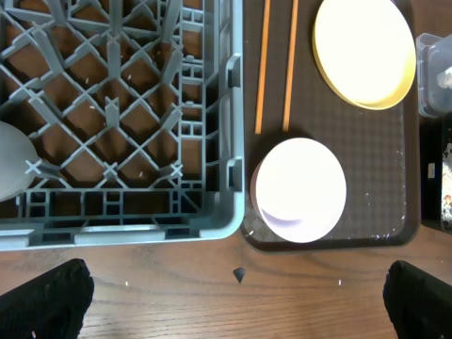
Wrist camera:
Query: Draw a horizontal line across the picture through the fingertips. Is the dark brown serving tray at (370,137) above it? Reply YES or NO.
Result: YES
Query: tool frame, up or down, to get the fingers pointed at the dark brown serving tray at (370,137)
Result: down
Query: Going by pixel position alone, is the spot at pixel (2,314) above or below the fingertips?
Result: below
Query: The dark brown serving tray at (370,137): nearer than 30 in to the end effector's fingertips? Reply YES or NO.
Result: YES
